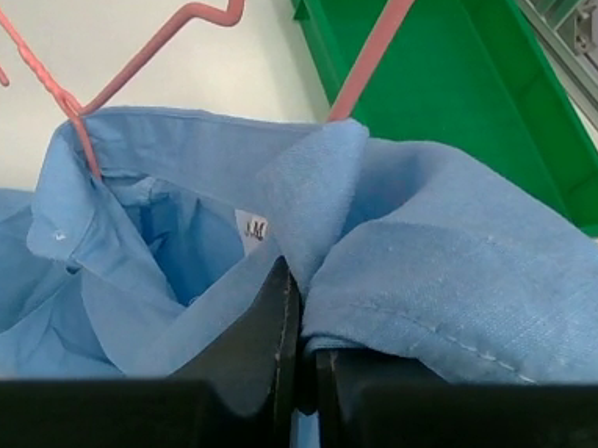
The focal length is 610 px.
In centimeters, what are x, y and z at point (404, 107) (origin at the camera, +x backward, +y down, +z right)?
(-62.4, -12.1, 10.9)

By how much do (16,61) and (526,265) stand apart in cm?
54.7

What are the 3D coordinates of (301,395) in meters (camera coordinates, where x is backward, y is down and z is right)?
(-0.074, 0.021, 0.000)

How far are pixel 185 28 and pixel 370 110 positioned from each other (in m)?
0.200

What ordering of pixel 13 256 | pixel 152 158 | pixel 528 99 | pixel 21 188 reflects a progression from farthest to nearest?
pixel 528 99, pixel 21 188, pixel 13 256, pixel 152 158

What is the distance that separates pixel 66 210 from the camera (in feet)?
0.860

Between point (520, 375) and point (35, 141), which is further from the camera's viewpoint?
point (35, 141)

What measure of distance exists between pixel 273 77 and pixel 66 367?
13.20 inches

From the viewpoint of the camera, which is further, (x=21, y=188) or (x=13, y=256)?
(x=21, y=188)

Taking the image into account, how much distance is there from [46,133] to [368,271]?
1.564 ft

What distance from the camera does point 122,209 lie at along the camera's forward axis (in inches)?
10.96

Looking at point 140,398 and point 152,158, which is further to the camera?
point 152,158

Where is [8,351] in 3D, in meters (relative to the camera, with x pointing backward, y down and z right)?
(-0.399, 0.082, -0.186)

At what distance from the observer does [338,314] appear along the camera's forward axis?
0.096 meters

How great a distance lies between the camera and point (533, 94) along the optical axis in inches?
25.09

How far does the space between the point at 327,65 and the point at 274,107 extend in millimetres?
65

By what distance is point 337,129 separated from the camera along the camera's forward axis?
13.7cm

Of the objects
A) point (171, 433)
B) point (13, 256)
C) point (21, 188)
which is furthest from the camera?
point (21, 188)

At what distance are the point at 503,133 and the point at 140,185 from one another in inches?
18.52

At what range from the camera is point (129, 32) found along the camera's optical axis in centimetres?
58.1

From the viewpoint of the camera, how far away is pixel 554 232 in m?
0.110

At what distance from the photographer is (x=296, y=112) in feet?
1.933

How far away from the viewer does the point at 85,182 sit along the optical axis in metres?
0.270
